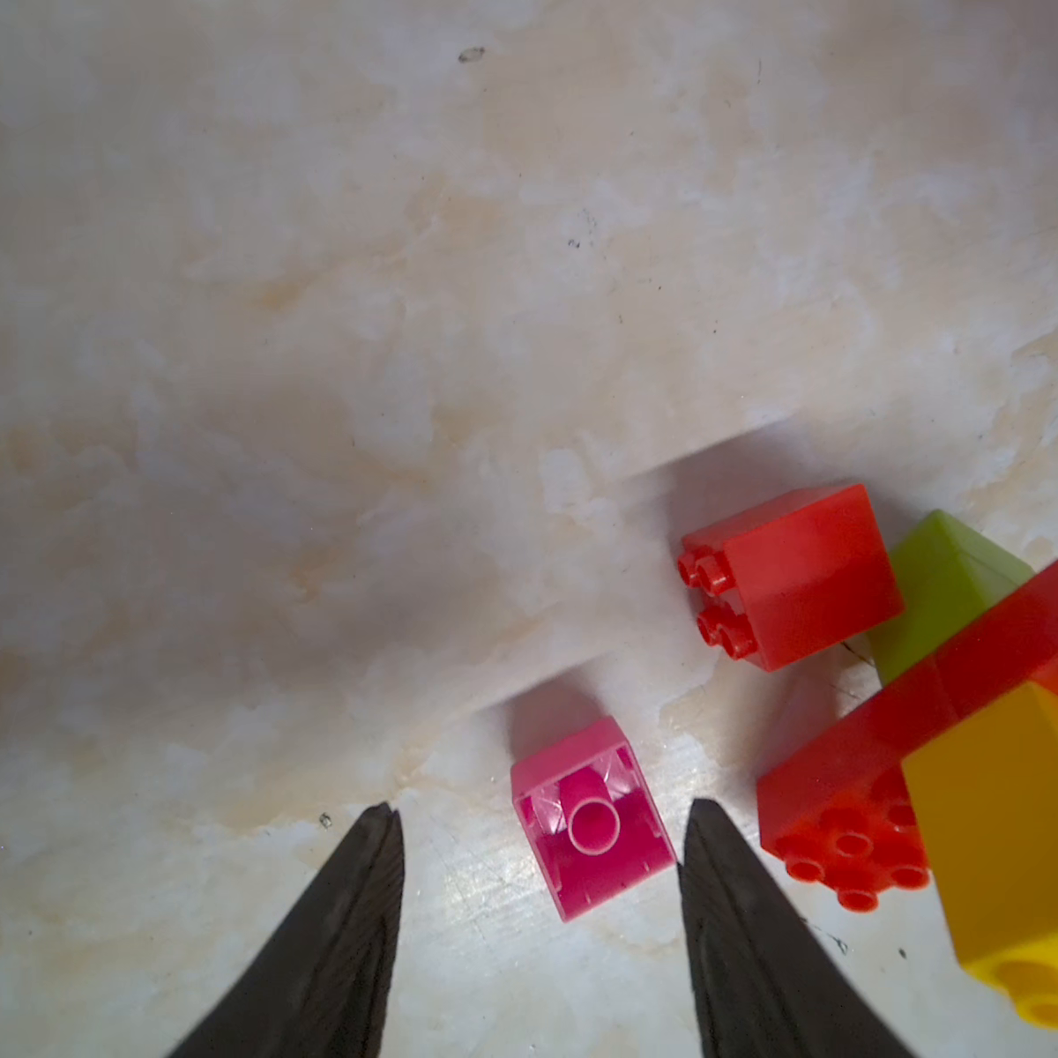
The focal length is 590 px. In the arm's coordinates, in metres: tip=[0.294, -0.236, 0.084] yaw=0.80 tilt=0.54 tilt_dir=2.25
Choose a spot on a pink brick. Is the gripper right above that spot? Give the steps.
Pink brick: pixel (590, 830)
Going straight down, the gripper lands at: (513, 715)
Gap right in the picture ≈ 0.019 m
Gap up in the picture ≈ -0.022 m
Picture right, in the arm's axes = (cos(yaw), sin(yaw)) = (cos(0.80), sin(0.80)) = (0.697, 0.717)
Picture up, in the arm's axes = (-sin(yaw), cos(yaw)) = (-0.717, 0.697)
Move = gap right · picture right + gap up · picture up = 0.019 · (0.697, 0.717) + (-0.022) · (-0.717, 0.697) = (0.029, -0.002) m
Target = tip + move = (0.294, -0.236) + (0.029, -0.002) = (0.323, -0.238) m
Length of the move = √(0.029² + (-0.002)²) = 0.029 m
Lined up (within 0.02 m)? 0.029 ≥ 0.02, so no
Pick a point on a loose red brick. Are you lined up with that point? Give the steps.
Loose red brick: pixel (793, 571)
Going straight down, the gripper lands at: (513, 715)
Gap right in the picture ≈ 0.066 m
Gap up in the picture ≈ 0.039 m
Picture right, in the arm's axes = (cos(yaw), sin(yaw)) = (cos(0.80), sin(0.80)) = (0.697, 0.717)
Picture up, in the arm's axes = (-sin(yaw), cos(yaw)) = (-0.717, 0.697)
Move = gap right · picture right + gap up · picture up = 0.066 · (0.697, 0.717) + 0.039 · (-0.717, 0.697) = (0.018, 0.075) m
Target = tip + move = (0.294, -0.236) + (0.018, 0.075) = (0.312, -0.161) m
Length of the move = √(0.018² + 0.075²) = 0.077 m
Lined up (within 0.02 m)? 0.077 ≥ 0.02, so no
